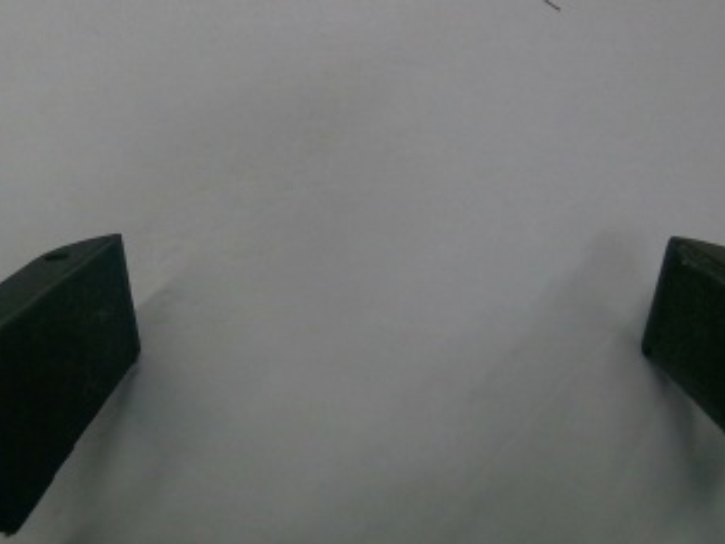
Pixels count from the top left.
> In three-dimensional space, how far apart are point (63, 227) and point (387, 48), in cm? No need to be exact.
9
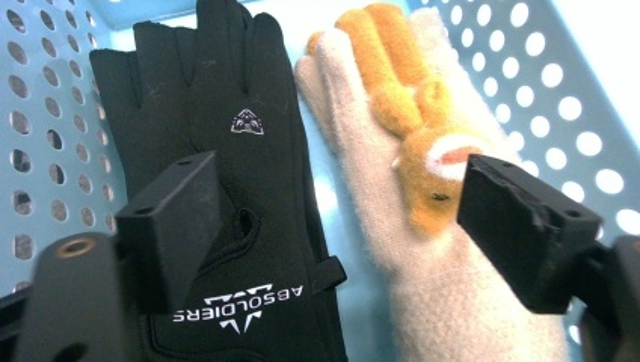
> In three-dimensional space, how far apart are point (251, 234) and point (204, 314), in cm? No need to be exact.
3
